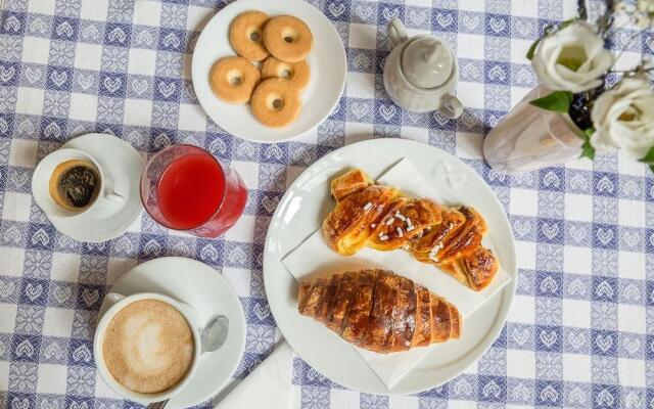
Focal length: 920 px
The white paper napkin at (396,263) measures 194 millimeters across.
The physical width of the white ceramic plate at (311,217) comes out to 273 millimeters.
A grasp on the cappuccino cup at (147,346) requires a jaw opening of about 108 millimeters.
